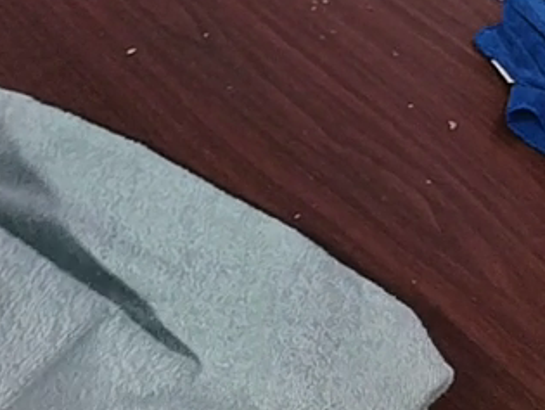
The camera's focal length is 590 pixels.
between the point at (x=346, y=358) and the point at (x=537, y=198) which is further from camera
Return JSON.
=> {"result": "point at (x=537, y=198)"}
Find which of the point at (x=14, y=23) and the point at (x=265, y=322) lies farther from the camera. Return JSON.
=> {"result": "point at (x=14, y=23)"}
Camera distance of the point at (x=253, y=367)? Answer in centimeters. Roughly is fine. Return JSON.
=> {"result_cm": 26}
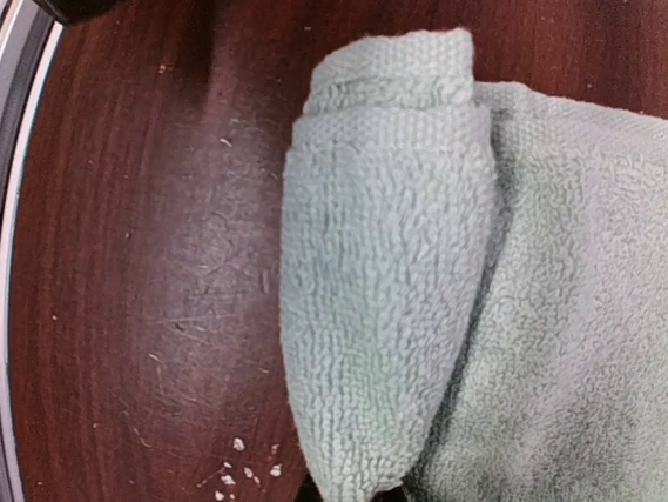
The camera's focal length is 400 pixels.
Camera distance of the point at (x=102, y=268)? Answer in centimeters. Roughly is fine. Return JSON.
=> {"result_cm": 11}
